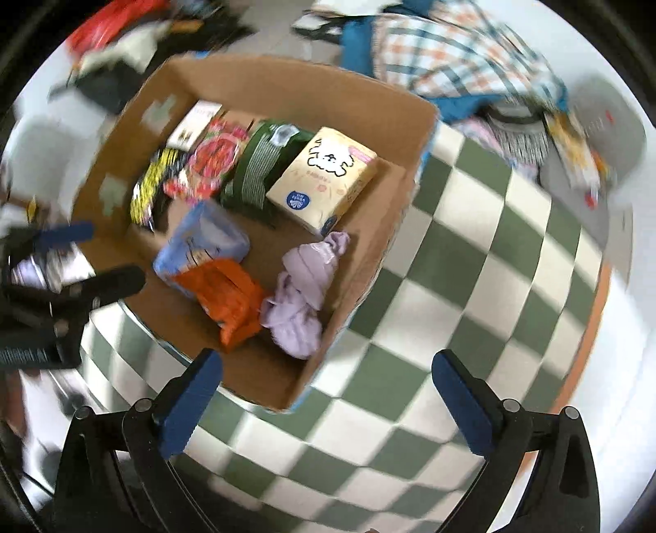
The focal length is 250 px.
**Question:** What's the distance to the green pack located at (258,164) from the camera position?
A: 11.2 cm B: 15.7 cm C: 31.0 cm D: 22.1 cm
**Answer:** D

**Question:** Find the distance between the cardboard box located at (414,135) and the camera.
A: 19.5 cm B: 9.3 cm
**Answer:** A

**Question:** the depth at the spot at pixel (169,317)?
A: 27.9 cm B: 7.9 cm C: 18.4 cm D: 12.1 cm
**Answer:** C

**Question:** What depth would a depth sensor at the camera report for the green-and-white checkered cloth located at (472,295)?
A: 11.7 cm B: 25.0 cm
**Answer:** B

**Question:** In terms of depth, which comes first from the camera: the lilac plush sock located at (304,287) or the spot at pixel (123,195)?
A: the spot at pixel (123,195) B: the lilac plush sock located at (304,287)
**Answer:** B

**Question:** Taking depth into account, what's the distance between the green-and-white checkered cloth located at (472,295) and the cardboard box located at (414,135)?
A: 9.7 cm B: 18.0 cm C: 5.3 cm D: 2.8 cm
**Answer:** B

**Question:** So is the cream tissue pack located at (324,181) further from the camera than 10 cm, would you say?
A: Yes B: No
**Answer:** A

**Question:** Find the depth of the light blue pack located at (201,242).
A: 39.7 cm B: 23.6 cm
**Answer:** B

